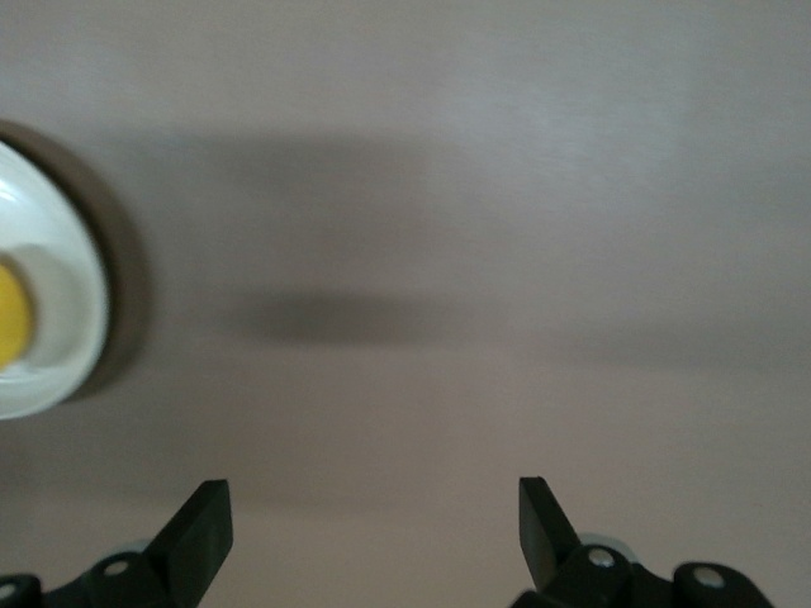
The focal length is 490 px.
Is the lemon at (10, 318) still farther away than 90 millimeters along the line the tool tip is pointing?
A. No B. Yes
B.

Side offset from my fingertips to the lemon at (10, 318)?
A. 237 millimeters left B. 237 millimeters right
A.

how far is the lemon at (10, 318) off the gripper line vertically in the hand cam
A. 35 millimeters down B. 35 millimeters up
B.

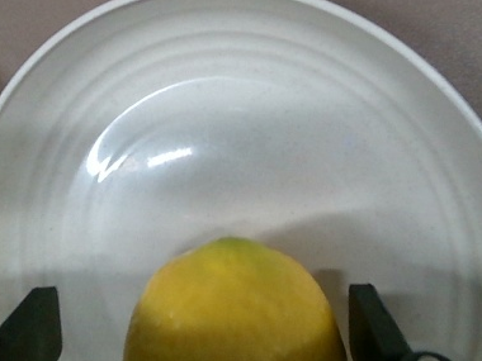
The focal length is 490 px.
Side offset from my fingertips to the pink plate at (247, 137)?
14 millimeters right.

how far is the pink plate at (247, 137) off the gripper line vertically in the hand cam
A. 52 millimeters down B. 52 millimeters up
B.

